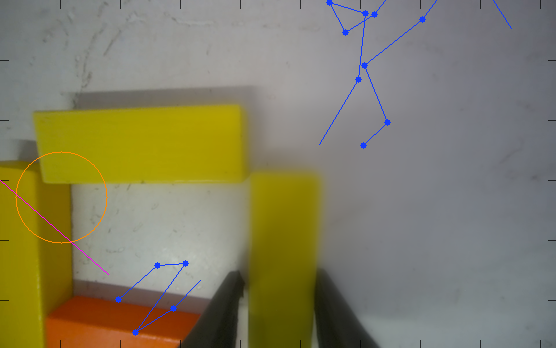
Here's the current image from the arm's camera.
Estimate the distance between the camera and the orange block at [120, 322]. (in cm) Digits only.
9.4
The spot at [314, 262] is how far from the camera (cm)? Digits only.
7.9
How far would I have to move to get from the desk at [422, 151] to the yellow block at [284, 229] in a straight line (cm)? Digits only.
7.0
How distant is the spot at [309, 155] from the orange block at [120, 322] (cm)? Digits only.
11.8
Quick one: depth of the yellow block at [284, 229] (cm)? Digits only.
7.8
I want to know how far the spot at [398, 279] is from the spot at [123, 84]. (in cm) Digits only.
15.7
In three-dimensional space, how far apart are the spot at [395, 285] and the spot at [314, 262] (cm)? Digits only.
4.9
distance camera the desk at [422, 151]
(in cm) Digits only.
8.7
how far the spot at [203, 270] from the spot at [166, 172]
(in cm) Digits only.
5.1
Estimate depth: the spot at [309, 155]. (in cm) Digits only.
9.0
